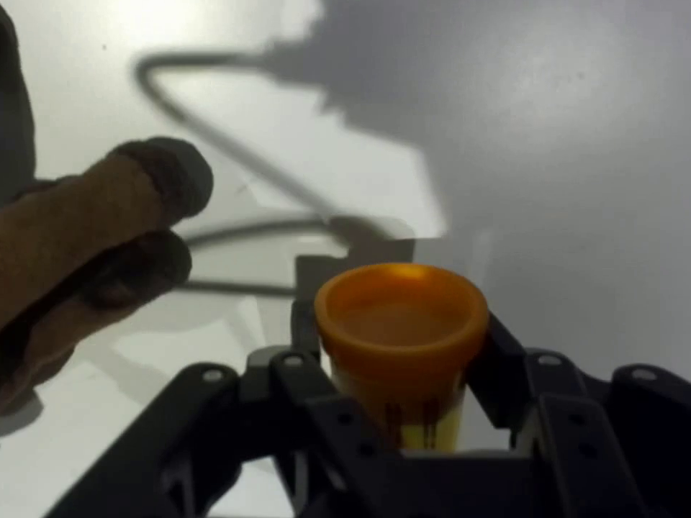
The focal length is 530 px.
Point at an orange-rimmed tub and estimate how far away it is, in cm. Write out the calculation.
Pixel: (404, 373)
Edge pixels: (318, 329), (466, 371)
Size in pixels = √((466 - 318)² + (371 - 329)²) = 154 px
True size ≈ 4.1 cm
Depth = focal length × true size / size in pixels = 530 × 4.1 / 154 = 14.1 cm
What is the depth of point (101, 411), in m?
0.247
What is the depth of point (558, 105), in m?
0.187
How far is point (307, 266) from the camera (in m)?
0.215
